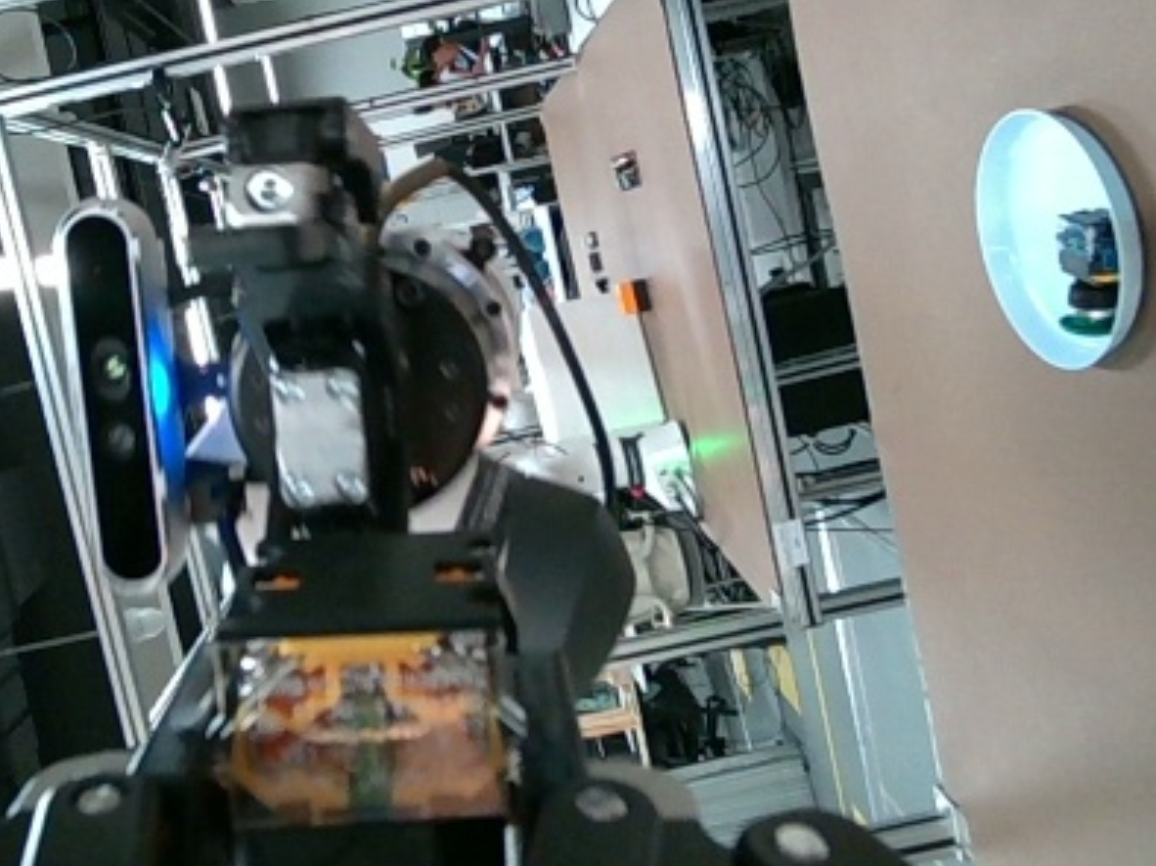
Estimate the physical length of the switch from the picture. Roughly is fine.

3 centimetres

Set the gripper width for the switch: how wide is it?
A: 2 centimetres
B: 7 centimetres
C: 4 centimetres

A: 2 centimetres

